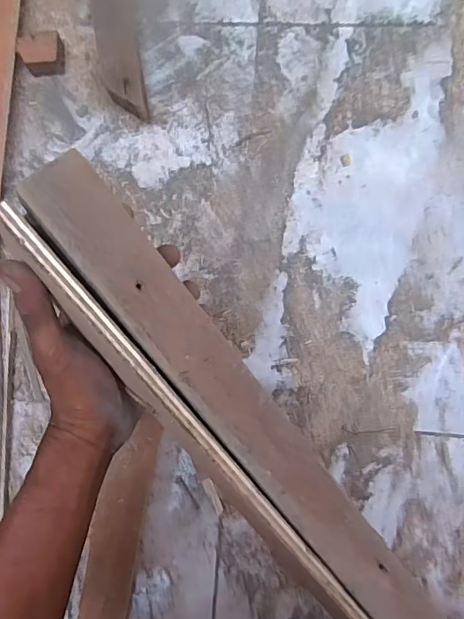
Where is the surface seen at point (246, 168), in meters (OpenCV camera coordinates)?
(0.013, -0.135, 0.544)

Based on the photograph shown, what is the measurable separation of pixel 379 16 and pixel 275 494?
49.9 cm

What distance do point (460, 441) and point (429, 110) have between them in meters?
0.327

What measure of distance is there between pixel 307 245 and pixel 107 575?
1.307 ft

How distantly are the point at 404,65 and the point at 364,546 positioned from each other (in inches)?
18.54

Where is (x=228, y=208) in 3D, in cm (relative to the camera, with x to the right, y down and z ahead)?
(-0.5, -9.7, 53.8)

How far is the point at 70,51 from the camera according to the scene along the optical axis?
22.64 inches

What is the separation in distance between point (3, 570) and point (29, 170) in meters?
0.427

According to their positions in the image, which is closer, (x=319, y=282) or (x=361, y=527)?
(x=361, y=527)

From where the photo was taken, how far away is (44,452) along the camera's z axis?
0.305 metres

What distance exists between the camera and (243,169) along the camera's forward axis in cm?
54.4

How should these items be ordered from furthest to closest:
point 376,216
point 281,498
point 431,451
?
point 376,216 > point 431,451 > point 281,498

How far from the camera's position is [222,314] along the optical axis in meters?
0.521

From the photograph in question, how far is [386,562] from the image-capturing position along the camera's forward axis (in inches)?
11.40

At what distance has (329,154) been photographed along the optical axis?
1.782ft

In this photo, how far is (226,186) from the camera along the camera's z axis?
54.1 centimetres

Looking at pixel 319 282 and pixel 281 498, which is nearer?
pixel 281 498

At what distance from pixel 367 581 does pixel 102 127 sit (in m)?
0.500

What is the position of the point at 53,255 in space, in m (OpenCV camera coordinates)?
(-0.088, -0.024, 0.249)

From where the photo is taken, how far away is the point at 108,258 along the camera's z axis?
250mm

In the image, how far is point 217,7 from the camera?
574mm

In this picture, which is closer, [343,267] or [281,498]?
[281,498]

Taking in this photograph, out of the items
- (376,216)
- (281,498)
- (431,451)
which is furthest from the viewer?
(376,216)
